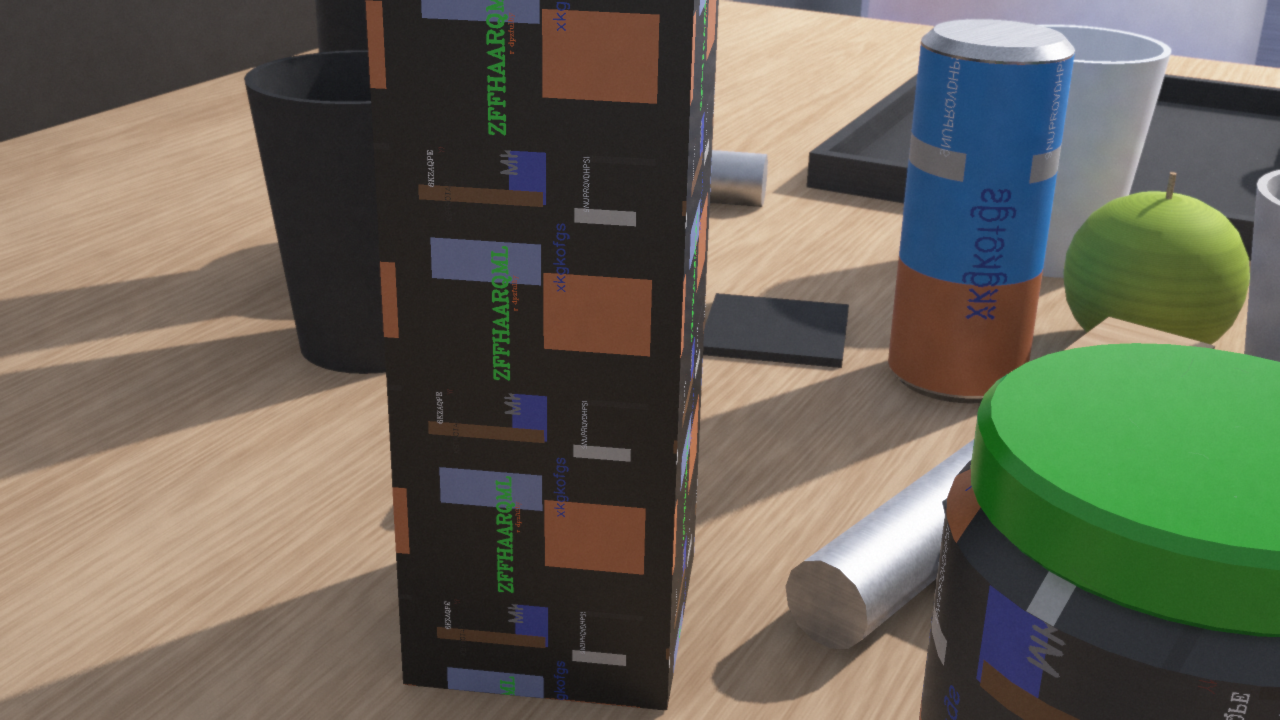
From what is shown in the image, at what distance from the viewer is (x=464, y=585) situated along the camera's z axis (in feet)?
1.23

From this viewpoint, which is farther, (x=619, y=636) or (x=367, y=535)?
(x=367, y=535)

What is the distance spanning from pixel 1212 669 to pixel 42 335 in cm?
49.5

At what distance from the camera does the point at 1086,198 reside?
2.141 ft

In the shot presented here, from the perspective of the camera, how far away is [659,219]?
326 millimetres

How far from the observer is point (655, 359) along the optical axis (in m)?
0.34

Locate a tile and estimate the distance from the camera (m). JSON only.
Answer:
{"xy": [776, 330], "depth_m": 0.600}

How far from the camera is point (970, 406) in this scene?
0.55 meters

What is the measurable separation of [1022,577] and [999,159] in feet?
0.97

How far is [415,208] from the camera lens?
1.091 feet

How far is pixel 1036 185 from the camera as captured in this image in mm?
517

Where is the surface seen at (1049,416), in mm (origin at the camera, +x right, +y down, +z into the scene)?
(70, 10, 252)

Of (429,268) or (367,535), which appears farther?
(367,535)

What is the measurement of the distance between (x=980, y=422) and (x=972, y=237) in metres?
0.28

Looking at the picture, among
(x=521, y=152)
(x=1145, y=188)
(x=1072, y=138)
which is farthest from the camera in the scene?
(x=1145, y=188)

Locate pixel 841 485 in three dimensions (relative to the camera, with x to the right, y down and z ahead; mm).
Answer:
(68, 42, 493)

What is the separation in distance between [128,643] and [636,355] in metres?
0.17

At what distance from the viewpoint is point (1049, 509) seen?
22.9cm
